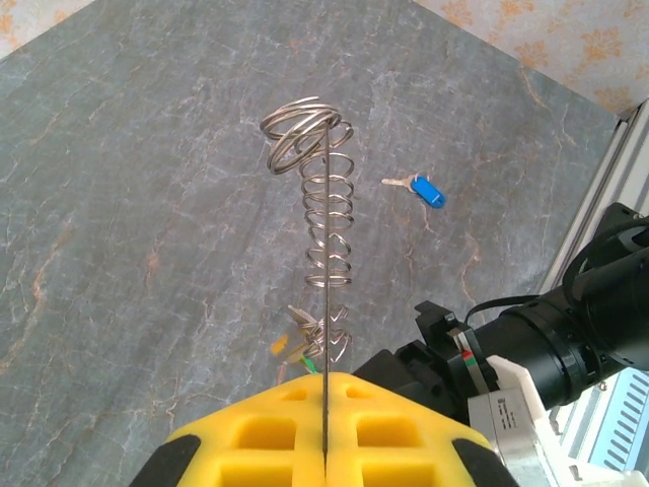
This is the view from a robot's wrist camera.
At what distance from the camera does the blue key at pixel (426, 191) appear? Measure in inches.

About 19.1 in from the camera.

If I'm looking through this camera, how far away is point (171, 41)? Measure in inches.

It's roughly 21.5 in from the lens.

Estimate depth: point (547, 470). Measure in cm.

Depth: 13.9 cm.

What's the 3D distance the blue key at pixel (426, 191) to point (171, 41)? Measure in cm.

It's about 40.2 cm.

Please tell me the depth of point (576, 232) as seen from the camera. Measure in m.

That's 0.490 m.

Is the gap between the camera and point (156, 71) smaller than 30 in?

Yes

